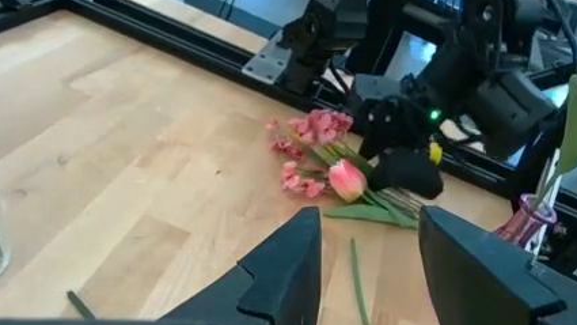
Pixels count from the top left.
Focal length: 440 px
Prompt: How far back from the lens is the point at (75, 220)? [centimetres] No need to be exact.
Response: 42

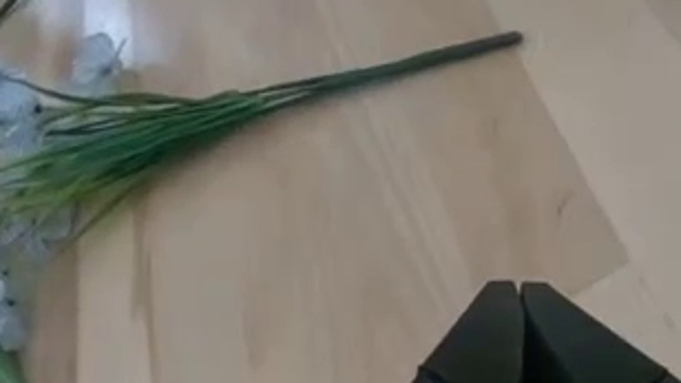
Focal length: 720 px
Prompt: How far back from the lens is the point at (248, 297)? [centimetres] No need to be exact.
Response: 29

